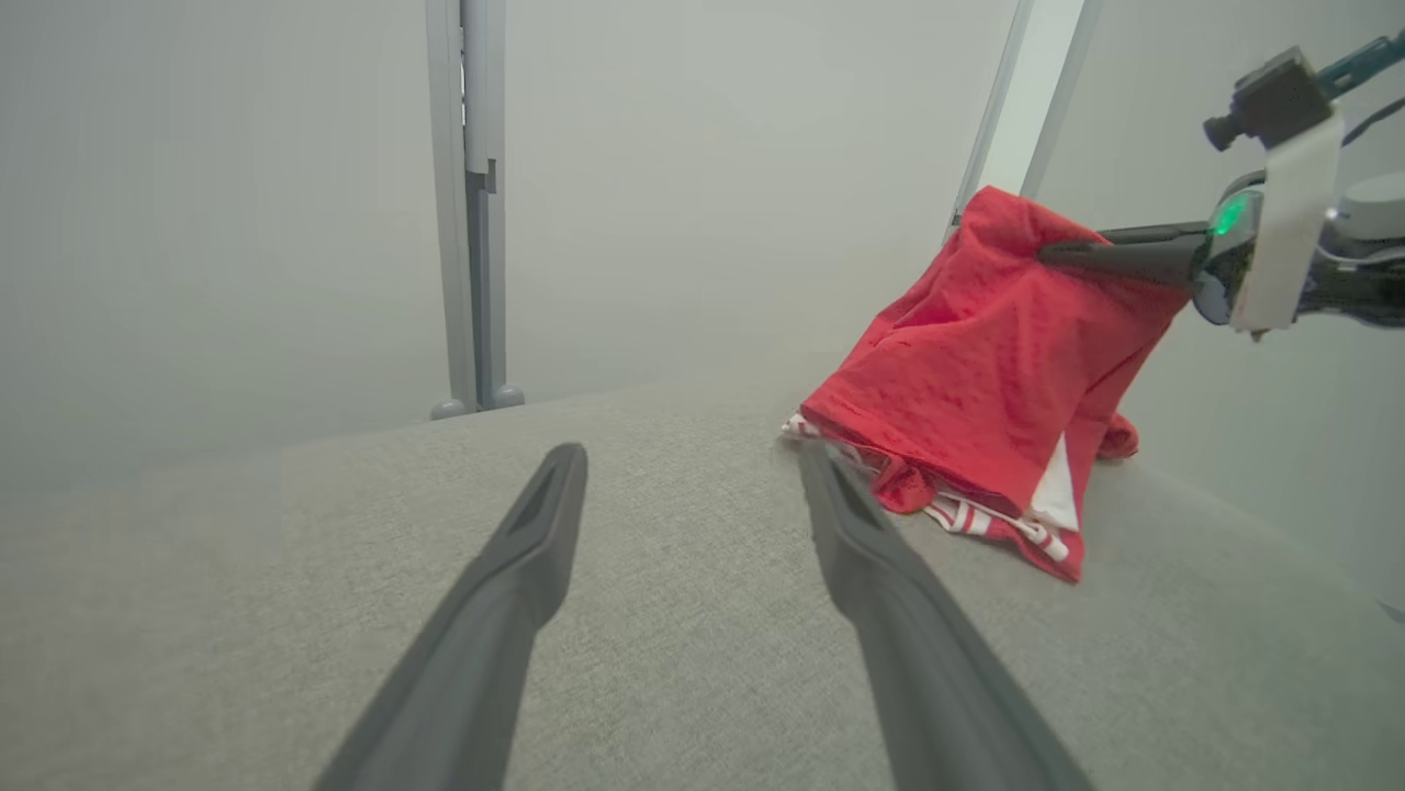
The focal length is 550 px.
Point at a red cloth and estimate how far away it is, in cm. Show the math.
Position in the image: (992, 364)
Endpoints: (907, 293), (1098, 452)
Apparent size = sqrt((1098 - 907)^2 + (452 - 293)^2) = 249 px
True size: about 15.4 cm
Distance from the camera = focal length * true size / apparent size = 550 * 15.4 / 249 = 34.0 cm
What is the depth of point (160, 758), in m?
0.14
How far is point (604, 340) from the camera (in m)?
0.74
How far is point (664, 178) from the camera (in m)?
0.69
